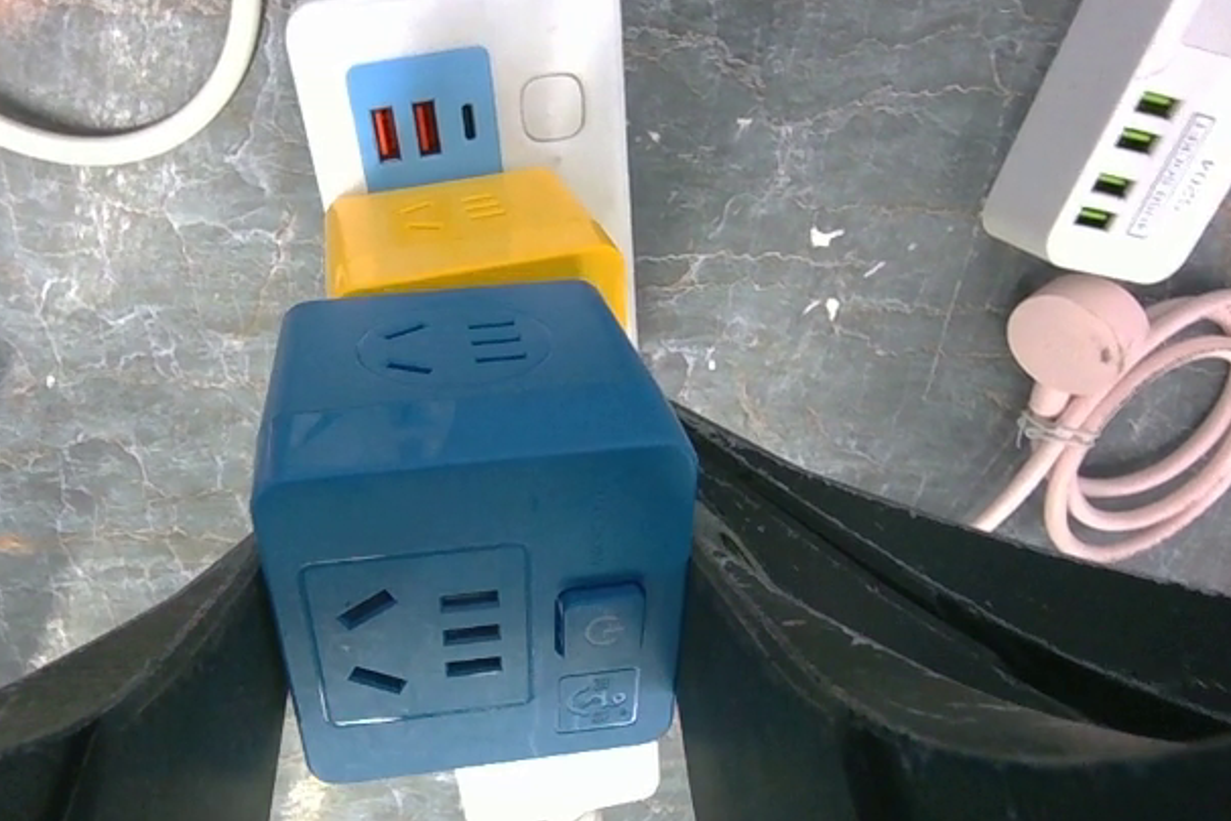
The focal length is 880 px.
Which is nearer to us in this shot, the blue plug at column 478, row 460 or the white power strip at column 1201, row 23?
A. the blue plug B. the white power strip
A
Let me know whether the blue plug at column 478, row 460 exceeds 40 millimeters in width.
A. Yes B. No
A
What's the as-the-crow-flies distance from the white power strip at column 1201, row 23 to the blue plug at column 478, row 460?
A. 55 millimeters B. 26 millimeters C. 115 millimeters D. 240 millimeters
D
